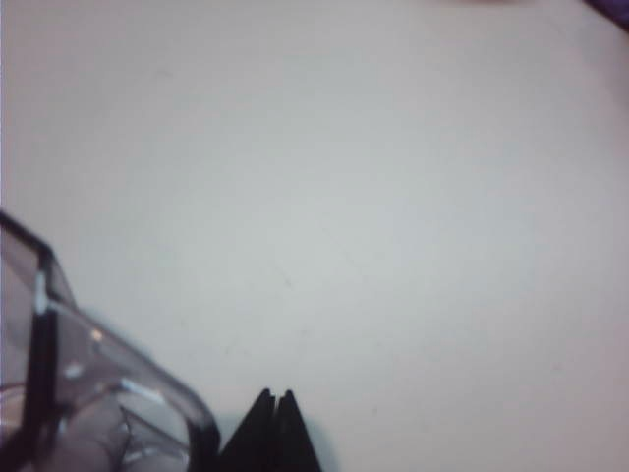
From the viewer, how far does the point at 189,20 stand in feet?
0.97

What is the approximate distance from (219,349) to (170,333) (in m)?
0.02

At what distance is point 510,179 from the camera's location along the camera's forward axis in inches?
10.37

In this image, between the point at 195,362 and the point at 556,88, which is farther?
the point at 556,88

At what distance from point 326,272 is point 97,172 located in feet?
0.40

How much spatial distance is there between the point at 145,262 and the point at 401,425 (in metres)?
0.13

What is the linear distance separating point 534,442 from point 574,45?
0.32m

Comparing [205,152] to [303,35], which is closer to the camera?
[205,152]

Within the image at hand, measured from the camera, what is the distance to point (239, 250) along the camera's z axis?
20.8 cm

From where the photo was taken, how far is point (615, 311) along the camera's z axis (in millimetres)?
223

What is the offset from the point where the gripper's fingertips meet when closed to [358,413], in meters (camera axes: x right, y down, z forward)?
(0.024, 0.033, 0.081)

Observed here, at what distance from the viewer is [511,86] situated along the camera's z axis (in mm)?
315

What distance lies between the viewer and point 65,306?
181 mm

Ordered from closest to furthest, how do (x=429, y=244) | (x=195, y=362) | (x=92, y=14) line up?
(x=195, y=362) → (x=429, y=244) → (x=92, y=14)

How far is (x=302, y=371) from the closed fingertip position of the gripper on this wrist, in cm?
8.8

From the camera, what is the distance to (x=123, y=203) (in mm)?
212

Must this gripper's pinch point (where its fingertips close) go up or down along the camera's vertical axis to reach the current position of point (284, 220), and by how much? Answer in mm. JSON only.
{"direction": "up", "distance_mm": 44}

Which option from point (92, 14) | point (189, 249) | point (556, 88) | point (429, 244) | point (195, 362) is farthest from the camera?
point (556, 88)

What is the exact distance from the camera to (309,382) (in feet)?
0.59

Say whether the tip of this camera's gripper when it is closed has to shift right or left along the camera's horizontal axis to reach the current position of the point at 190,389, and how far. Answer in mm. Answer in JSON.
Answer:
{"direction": "left", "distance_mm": 41}

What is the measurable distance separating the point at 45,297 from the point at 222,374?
78 mm

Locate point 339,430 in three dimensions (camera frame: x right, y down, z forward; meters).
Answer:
(0.007, 0.075, 0.172)

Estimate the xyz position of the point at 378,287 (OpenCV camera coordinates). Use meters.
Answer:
(0.027, 0.025, 0.209)

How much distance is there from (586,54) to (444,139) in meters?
0.18

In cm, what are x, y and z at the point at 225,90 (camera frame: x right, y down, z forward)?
(-5.6, -8.5, 26.5)

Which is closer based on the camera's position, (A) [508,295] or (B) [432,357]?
(B) [432,357]

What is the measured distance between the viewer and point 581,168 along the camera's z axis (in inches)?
10.98
